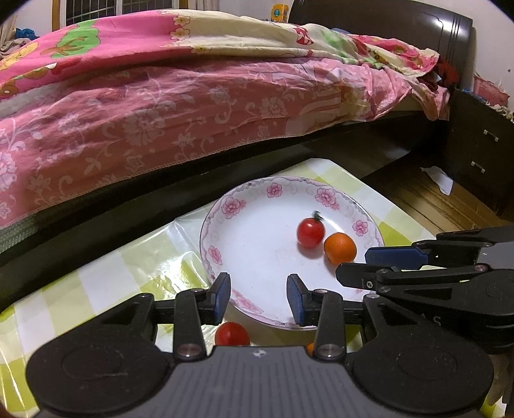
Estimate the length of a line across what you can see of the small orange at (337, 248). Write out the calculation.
Actual size ≈ 3.2 cm
Edges: (324, 252), (355, 244)
Size in pixels = √((355 − 324)² + (252 − 244)²) = 32 px
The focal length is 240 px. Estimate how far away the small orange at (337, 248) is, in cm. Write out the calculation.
Distance from the camera = focal length × actual size ÷ size in pixels = 240 × 3.2 ÷ 32 = 24.0 cm
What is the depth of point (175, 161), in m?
0.246
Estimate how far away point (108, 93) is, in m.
0.177
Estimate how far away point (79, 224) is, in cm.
19.5
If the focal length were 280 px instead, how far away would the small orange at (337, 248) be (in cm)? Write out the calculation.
Distance from the camera = focal length × actual size ÷ size in pixels = 280 × 3.2 ÷ 32 = 28.0 cm
